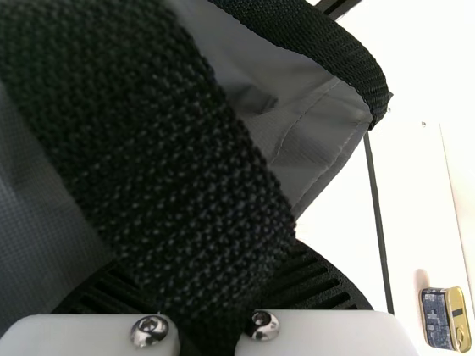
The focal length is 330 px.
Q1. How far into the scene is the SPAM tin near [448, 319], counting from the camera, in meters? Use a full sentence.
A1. The SPAM tin near [448, 319] lies at roughly 0.49 m from the camera.

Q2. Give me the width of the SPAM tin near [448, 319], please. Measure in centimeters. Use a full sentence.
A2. The width of the SPAM tin near [448, 319] is 7 cm.

